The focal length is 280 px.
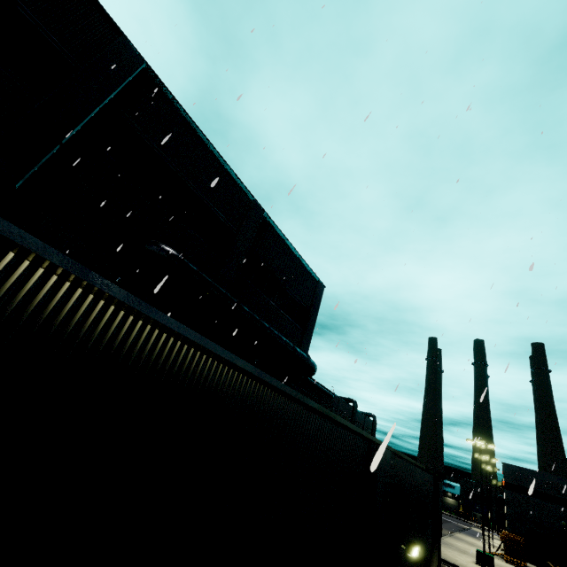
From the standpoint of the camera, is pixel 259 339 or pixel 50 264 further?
pixel 259 339

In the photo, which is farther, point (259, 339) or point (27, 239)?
point (259, 339)

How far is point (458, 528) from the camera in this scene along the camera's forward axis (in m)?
53.1

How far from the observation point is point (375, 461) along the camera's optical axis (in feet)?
4.33

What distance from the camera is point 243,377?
10.6ft

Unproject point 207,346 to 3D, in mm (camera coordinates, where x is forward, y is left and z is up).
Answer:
(2523, 674, -564)

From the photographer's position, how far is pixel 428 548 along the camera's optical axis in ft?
33.0

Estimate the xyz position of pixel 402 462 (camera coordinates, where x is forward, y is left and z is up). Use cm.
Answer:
(809, -340, -512)

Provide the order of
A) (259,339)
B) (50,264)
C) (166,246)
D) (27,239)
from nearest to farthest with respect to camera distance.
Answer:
(27,239), (50,264), (166,246), (259,339)

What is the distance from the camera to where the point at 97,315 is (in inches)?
81.8

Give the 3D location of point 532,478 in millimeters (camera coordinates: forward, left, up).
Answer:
(40312, -35462, -27778)

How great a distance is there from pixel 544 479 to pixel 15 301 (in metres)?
60.1

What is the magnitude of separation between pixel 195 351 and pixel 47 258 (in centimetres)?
145

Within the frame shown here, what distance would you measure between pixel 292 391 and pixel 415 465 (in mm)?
7957

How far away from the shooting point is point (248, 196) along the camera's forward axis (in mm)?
15297

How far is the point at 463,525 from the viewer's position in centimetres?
6253

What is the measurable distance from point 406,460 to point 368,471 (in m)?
2.77

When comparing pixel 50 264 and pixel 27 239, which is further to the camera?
pixel 50 264

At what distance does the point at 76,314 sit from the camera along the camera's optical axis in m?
1.98

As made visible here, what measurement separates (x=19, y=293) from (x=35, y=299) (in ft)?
0.27

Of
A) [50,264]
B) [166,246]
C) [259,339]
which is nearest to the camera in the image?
[50,264]

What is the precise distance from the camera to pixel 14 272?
173cm

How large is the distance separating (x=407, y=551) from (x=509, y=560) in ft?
130
